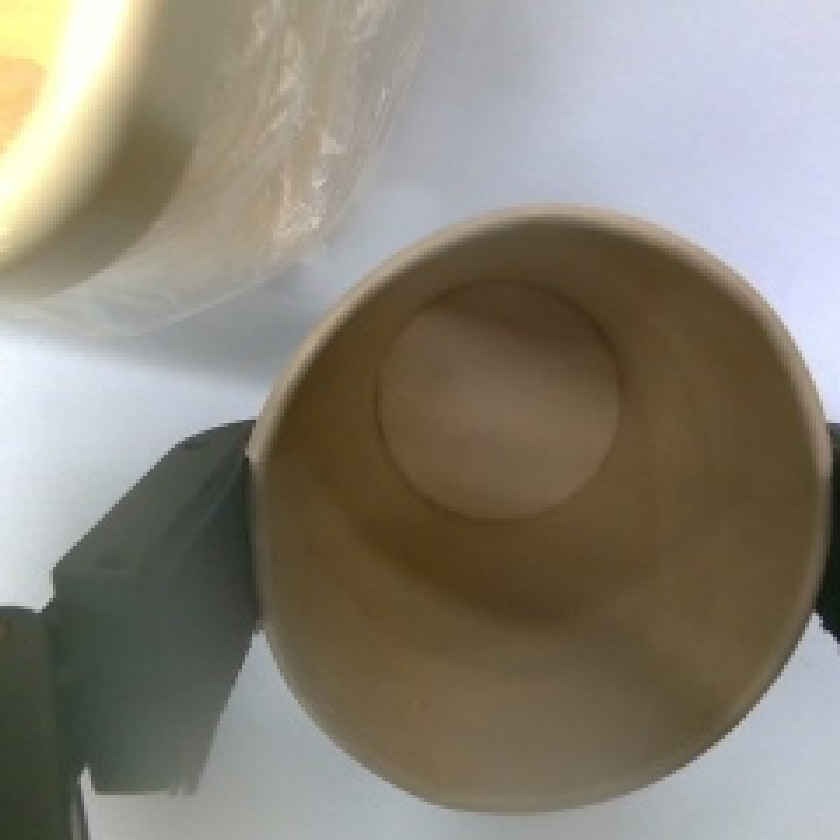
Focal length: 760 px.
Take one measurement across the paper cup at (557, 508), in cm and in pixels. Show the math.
Physical size ≈ 6.8 cm
Opposite edges: (253, 521), (826, 497)
Size in pixels = √((826 − 253)² + (521 − 497)²) = 574 px
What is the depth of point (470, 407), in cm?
17.9
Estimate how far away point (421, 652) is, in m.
0.127
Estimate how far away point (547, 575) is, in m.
0.165
